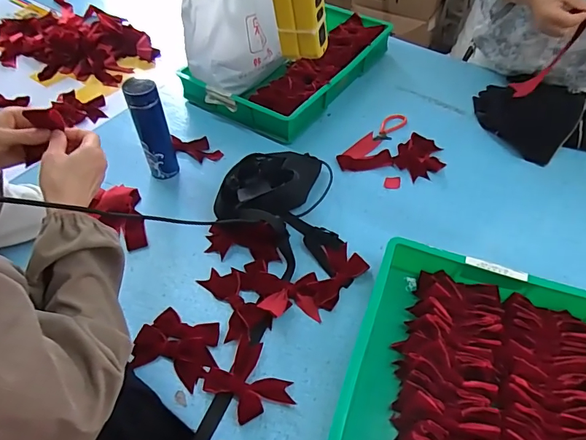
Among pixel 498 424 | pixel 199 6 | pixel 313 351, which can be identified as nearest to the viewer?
pixel 498 424

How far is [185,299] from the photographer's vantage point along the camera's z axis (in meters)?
0.762

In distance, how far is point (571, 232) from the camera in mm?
865

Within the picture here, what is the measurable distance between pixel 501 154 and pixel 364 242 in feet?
1.475

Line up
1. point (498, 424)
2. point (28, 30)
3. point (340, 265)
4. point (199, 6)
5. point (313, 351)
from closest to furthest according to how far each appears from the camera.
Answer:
point (498, 424) < point (313, 351) < point (340, 265) < point (199, 6) < point (28, 30)

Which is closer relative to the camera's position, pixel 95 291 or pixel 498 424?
pixel 95 291

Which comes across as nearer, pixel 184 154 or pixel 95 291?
pixel 95 291

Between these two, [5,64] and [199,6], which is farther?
[5,64]

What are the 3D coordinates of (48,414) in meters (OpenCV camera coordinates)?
(-0.203, 0.162, 0.352)

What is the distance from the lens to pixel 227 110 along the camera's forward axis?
1081 millimetres

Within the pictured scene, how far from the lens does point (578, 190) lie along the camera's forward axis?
944 mm

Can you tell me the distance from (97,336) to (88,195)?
0.168 metres

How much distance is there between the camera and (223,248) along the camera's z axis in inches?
32.74

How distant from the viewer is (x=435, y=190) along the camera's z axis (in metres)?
0.953

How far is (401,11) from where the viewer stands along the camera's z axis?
8.370ft

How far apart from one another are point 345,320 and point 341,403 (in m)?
0.178

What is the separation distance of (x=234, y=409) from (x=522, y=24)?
1.139 metres

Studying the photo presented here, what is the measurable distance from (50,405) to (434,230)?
74.3 centimetres

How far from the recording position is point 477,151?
1.029 metres

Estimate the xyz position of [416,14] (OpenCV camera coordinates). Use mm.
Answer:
(732, -1220, 2515)

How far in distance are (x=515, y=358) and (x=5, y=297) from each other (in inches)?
26.65

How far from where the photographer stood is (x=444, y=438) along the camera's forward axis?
58.9 cm

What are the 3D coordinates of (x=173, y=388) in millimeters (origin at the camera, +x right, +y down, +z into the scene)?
(-188, 264, 665)
